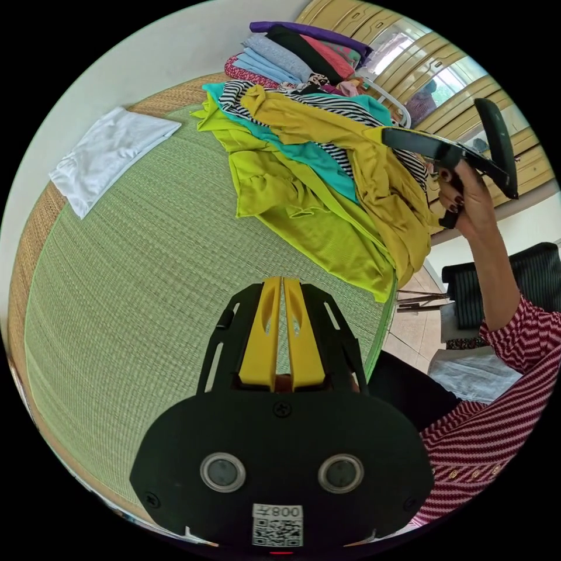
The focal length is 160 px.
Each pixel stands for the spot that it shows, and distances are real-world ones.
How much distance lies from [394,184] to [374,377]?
0.40 metres

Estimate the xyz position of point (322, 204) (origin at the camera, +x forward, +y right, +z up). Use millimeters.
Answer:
(268, 69, 145)

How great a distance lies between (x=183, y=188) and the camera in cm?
21.5

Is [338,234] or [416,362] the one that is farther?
[416,362]

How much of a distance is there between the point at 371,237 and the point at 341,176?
13.0cm

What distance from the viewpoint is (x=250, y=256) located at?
0.769 feet

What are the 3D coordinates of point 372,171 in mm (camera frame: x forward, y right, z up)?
(248, 174, 224)

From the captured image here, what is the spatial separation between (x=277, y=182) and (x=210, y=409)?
0.28 m

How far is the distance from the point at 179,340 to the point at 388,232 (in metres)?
0.39

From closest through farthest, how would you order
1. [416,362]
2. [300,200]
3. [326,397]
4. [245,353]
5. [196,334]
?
[326,397] < [245,353] < [196,334] < [300,200] < [416,362]

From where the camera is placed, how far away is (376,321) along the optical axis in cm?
27.6

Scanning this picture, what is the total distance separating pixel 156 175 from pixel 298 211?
0.27 metres

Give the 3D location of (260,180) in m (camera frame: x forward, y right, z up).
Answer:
(0.224, -0.036, 0.165)

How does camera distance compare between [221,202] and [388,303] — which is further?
[388,303]

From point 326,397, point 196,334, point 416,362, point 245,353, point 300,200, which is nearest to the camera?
point 326,397

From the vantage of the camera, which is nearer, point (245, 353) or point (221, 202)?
point (245, 353)

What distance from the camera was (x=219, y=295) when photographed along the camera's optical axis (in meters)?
0.21

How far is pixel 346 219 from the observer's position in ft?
0.89

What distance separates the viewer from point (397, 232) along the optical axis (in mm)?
261

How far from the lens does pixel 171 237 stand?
0.665 ft

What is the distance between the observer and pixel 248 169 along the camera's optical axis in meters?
0.23

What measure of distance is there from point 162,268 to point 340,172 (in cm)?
35.1

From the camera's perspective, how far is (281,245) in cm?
25.0
